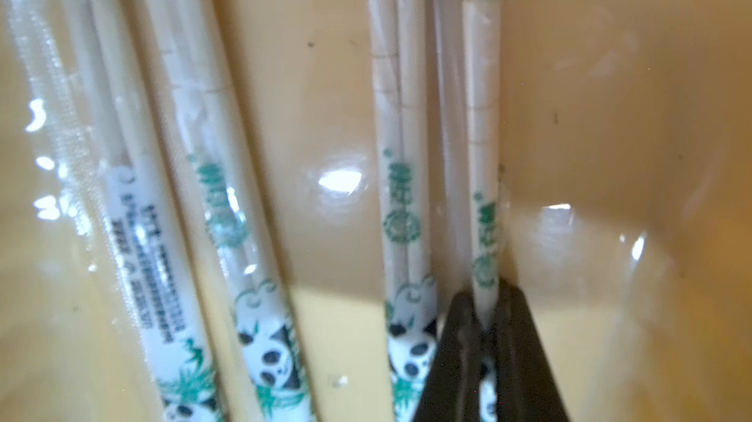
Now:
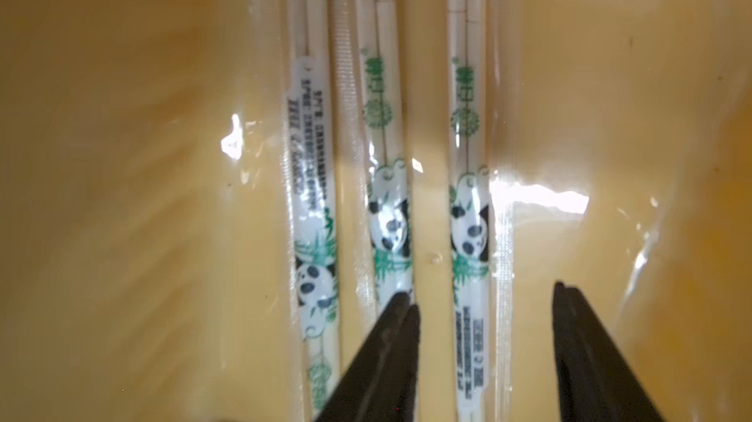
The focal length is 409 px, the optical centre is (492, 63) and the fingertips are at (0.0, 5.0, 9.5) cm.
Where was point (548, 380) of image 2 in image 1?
out of view
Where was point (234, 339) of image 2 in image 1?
out of view
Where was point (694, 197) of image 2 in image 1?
[654, 305]
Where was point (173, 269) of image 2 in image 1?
[11, 415]
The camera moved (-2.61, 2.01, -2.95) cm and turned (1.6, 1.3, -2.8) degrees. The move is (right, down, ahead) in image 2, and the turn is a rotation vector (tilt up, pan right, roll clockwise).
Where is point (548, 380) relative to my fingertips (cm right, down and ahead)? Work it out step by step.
In image 1: out of view, so can't triangulate
Depth by eye ≈ 14.3 cm
Right of the camera ≈ 2.0 cm
Down from the camera ≈ 10.4 cm
Offset = (right, down, depth) − fingertips = (2.0, 10.4, 14.3) − (0.0, 5.0, 9.5) = (2.0, 5.4, 4.8) cm
Would the fingertips close on that exact spot? no
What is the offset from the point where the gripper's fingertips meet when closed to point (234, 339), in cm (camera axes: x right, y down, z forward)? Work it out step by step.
In image 1: out of view, so can't triangulate
Depth by eye ≈ 14.0 cm
Right of the camera ≈ -8.9 cm
Down from the camera ≈ 8.9 cm
Offset = (right, down, depth) − fingertips = (-8.9, 8.9, 14.0) − (0.0, 5.0, 9.5) = (-8.9, 3.9, 4.5) cm
Would the fingertips close on that exact spot? no
